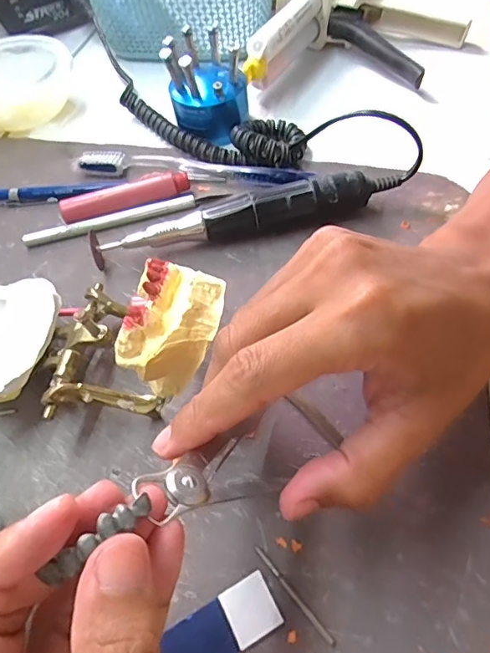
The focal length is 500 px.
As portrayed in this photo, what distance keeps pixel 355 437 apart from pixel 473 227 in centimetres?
12.1

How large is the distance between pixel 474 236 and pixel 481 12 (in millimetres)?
592

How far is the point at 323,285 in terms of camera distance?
16.8cm

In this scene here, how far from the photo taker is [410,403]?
0.176 metres

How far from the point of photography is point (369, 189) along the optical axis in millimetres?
309

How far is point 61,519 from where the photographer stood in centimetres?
13.3

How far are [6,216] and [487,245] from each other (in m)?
0.311

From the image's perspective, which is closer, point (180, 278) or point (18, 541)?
point (18, 541)

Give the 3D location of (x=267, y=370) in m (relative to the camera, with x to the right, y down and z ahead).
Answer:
(0.007, 0.014, 0.158)

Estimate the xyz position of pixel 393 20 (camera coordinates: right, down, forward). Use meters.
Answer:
(0.132, -0.273, 0.421)

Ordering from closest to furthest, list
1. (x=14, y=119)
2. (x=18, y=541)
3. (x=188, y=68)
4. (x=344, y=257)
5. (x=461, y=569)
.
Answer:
(x=18, y=541) → (x=344, y=257) → (x=461, y=569) → (x=188, y=68) → (x=14, y=119)

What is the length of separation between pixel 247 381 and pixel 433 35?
412 millimetres

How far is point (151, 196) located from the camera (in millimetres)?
337

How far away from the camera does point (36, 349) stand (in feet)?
0.817

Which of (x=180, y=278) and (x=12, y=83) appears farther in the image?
(x=12, y=83)

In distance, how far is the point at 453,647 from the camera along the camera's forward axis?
19.3 cm

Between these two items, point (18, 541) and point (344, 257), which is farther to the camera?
point (344, 257)

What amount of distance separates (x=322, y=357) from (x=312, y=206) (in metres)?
0.169

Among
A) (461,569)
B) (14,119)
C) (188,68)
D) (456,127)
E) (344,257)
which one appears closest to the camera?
(344,257)

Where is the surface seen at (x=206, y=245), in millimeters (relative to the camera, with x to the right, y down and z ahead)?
(-24, -52, 312)

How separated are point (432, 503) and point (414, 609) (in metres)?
0.042

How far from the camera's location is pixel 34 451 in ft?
0.831

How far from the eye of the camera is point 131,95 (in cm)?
39.8
